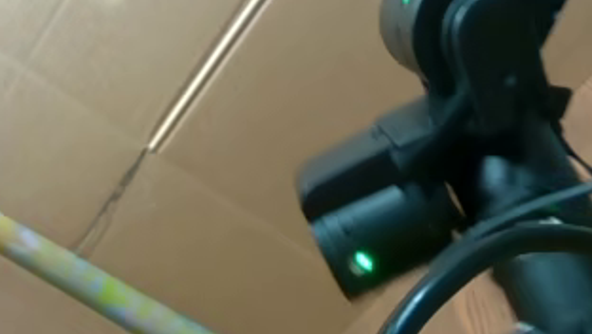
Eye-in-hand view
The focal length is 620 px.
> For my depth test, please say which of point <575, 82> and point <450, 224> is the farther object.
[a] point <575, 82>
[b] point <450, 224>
a
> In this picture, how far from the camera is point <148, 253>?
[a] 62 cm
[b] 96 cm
b
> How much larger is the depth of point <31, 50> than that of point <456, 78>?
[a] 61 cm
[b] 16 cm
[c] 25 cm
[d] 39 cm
a
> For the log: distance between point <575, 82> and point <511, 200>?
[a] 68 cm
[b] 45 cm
a
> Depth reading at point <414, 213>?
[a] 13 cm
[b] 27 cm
b
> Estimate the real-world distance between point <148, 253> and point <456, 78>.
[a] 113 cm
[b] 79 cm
b
